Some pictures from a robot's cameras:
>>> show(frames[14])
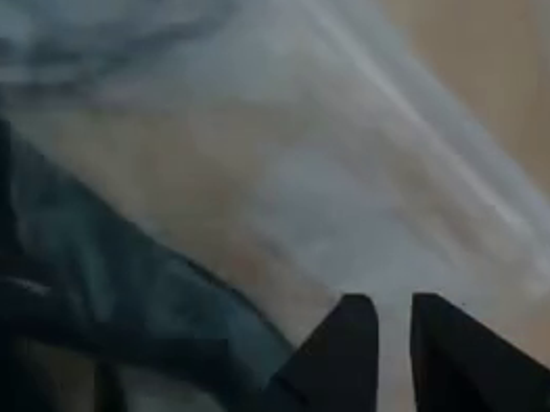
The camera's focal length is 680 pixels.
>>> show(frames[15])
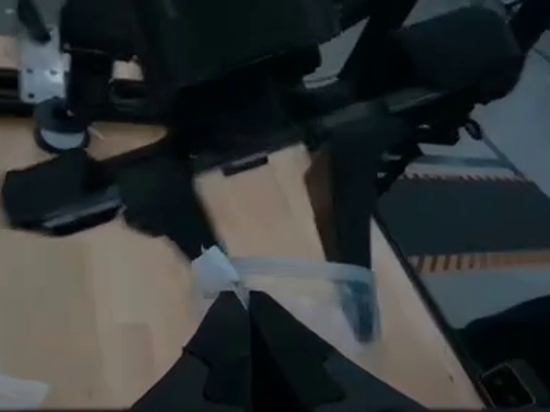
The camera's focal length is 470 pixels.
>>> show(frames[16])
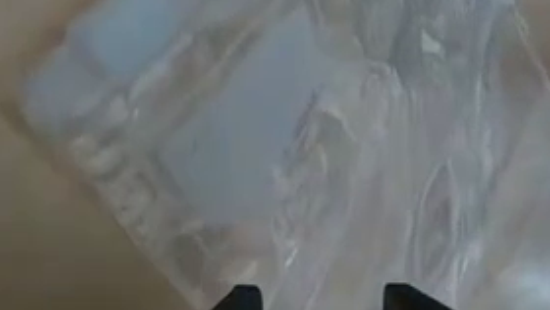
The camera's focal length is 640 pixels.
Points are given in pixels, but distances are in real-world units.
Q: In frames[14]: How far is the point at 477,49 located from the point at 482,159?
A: around 0.027 m
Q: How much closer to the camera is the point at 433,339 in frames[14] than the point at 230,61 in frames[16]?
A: 0.028 m
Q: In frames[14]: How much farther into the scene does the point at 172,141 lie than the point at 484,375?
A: around 0.059 m
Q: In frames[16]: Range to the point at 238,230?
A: around 0.120 m
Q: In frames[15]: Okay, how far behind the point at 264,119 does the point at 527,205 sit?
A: around 2.205 m
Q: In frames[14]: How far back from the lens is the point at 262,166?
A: around 0.141 m
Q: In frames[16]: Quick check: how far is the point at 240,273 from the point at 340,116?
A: around 0.044 m
